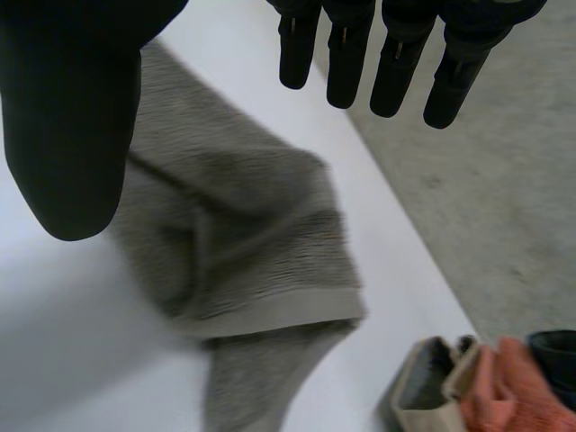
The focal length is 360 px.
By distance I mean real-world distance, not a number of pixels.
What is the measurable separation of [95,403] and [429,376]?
1.014ft

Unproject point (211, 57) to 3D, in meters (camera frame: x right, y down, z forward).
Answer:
(-0.089, -0.191, 0.432)

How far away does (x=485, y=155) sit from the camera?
0.59 m

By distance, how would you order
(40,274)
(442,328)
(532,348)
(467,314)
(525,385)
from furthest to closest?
(467,314), (442,328), (532,348), (525,385), (40,274)

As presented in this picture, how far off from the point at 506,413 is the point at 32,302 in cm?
30.2

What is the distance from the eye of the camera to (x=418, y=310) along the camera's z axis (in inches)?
19.36

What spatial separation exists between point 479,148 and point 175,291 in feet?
1.85

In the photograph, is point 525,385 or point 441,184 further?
point 441,184

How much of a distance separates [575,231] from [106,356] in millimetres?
642

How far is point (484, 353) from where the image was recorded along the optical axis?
1.149 feet

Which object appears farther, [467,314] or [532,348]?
[467,314]

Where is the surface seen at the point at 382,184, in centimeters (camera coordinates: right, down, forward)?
(18.0, -5.2, 65.7)

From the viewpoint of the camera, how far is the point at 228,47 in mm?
476

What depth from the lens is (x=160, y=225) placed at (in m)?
0.24

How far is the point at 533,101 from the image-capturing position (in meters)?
0.55

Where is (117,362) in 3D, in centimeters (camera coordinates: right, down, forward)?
(-9.1, 8.1, 19.1)

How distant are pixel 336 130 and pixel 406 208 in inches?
8.03

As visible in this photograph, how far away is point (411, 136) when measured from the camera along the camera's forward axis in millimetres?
657

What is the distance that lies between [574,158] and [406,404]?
1.525ft

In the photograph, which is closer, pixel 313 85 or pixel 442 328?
pixel 442 328

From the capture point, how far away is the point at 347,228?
0.46 m

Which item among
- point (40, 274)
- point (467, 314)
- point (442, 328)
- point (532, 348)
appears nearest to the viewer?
point (40, 274)

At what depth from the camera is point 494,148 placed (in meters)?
0.58
